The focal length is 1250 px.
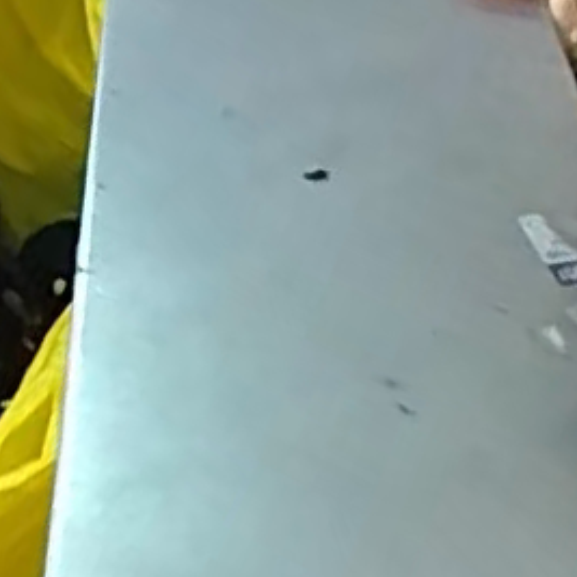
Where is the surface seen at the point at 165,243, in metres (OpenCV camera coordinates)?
(-0.053, -0.019, 0.533)

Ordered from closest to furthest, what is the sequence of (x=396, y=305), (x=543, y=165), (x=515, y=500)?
(x=515, y=500), (x=396, y=305), (x=543, y=165)

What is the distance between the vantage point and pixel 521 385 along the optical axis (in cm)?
47.9

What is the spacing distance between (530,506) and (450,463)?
0.03m

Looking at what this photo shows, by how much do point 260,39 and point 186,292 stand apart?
0.595 feet

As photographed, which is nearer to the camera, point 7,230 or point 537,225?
point 537,225

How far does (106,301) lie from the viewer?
1.660 ft

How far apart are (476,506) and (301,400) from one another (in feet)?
0.25

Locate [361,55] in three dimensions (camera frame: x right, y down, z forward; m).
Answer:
(0.036, -0.116, 0.614)

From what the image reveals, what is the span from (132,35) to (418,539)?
1.078 feet

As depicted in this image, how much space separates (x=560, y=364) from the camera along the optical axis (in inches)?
19.16

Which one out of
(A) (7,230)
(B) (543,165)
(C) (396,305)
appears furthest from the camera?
(A) (7,230)

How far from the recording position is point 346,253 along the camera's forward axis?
528 mm

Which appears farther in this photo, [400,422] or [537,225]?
[537,225]

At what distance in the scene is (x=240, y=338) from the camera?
49.4 centimetres

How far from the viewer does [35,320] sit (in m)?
0.89

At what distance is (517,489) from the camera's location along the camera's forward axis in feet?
1.45

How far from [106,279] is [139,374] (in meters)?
0.06

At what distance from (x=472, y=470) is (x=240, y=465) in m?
0.08

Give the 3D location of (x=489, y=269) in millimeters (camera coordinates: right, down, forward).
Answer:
(84, -8, 521)

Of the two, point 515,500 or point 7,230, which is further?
point 7,230

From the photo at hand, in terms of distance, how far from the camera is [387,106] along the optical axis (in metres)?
0.59

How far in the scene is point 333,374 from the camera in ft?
1.56
